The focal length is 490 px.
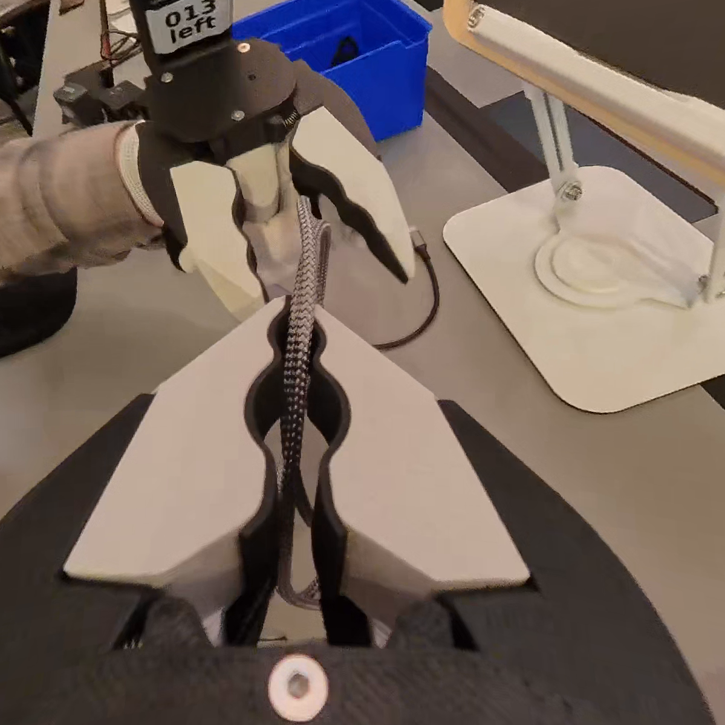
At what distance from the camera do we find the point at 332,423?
0.329 ft

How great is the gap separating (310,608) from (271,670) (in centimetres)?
26.0

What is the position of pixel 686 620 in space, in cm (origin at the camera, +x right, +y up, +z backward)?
(16.1, -13.3, -28.2)

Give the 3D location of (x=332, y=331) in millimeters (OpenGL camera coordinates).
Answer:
(-9, 8, -117)

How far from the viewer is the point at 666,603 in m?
0.287

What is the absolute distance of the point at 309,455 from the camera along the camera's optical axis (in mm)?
357

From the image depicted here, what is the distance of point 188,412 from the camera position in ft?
0.284

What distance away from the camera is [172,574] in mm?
61

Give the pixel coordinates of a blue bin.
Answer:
(343, 51)

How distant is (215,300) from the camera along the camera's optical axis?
459mm

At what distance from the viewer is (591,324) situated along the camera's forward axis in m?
0.385

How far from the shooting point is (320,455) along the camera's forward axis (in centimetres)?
35.6

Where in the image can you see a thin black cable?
[436,297]
